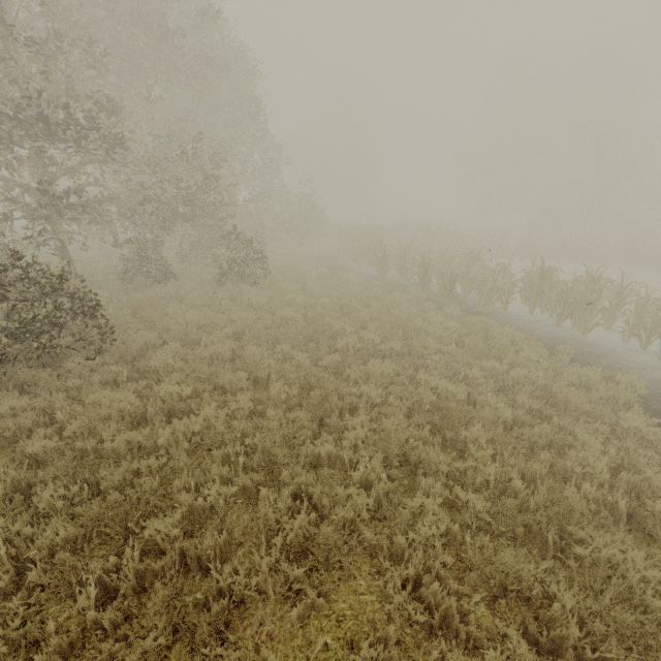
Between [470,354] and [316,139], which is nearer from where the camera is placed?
[470,354]

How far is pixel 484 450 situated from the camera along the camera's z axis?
192 inches

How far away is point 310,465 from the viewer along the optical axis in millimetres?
4883

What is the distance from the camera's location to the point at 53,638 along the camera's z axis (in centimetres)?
283

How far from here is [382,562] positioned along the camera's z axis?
3400mm

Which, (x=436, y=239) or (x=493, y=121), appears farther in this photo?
(x=493, y=121)

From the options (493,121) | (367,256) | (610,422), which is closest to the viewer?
(610,422)

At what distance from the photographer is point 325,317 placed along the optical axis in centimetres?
957

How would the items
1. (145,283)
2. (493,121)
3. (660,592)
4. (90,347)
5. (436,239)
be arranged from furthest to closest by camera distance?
(493,121), (436,239), (145,283), (90,347), (660,592)

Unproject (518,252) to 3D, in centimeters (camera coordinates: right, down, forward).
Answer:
(1369, -566, 2400)

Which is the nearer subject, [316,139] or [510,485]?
[510,485]

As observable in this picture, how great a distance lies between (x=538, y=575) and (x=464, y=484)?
1511mm

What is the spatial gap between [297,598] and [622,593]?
310 centimetres

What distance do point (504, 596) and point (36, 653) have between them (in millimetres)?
4384

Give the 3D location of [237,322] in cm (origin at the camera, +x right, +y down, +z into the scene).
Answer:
(-273, -23, 964)

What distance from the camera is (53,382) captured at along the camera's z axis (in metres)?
6.22

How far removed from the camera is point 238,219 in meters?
21.2

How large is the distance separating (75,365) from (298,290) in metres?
7.90

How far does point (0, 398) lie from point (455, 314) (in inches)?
428

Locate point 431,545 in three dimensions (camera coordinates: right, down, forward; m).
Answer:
(1.11, 2.38, 3.65)

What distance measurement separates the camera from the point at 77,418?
544cm

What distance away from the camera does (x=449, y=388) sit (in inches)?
236
